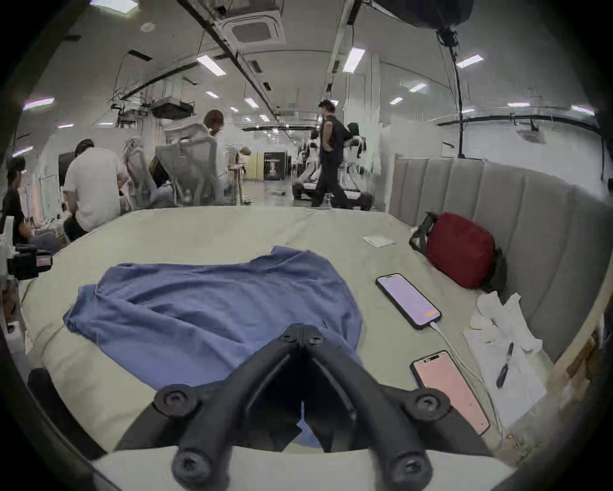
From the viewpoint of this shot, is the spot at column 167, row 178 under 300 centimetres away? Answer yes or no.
Yes
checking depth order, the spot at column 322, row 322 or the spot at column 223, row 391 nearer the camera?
The spot at column 223, row 391
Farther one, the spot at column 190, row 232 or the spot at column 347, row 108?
The spot at column 347, row 108
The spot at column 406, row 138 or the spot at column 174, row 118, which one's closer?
The spot at column 406, row 138
